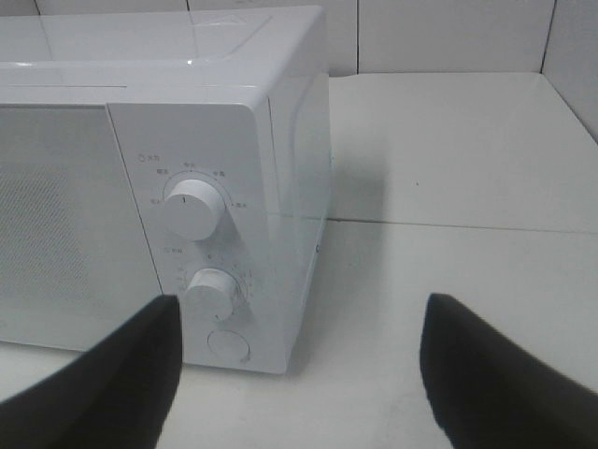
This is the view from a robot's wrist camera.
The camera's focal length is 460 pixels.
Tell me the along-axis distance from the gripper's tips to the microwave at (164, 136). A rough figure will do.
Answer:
19 cm
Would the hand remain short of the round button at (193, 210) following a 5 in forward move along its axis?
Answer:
yes
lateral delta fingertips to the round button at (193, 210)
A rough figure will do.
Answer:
left 6 cm
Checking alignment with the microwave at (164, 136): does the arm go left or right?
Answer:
left
